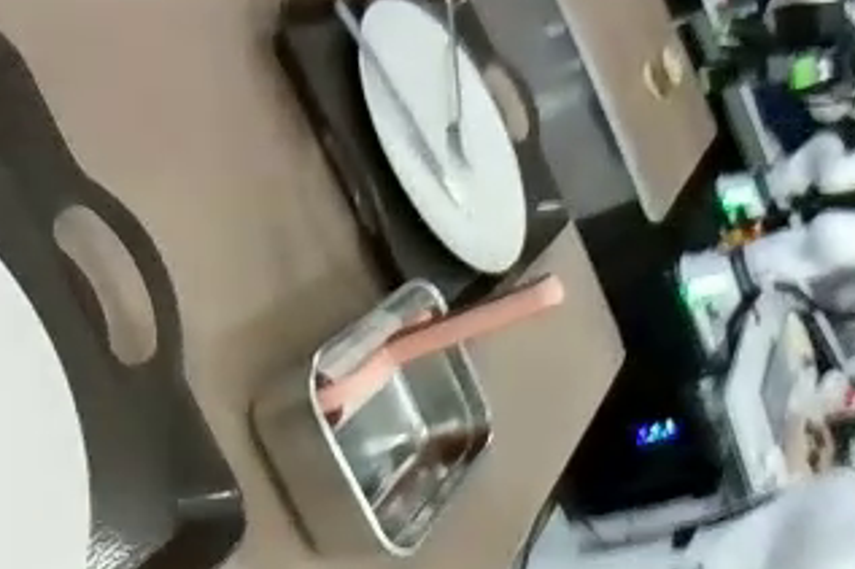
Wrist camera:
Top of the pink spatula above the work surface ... 171 millimeters.
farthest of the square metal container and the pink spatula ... The square metal container.
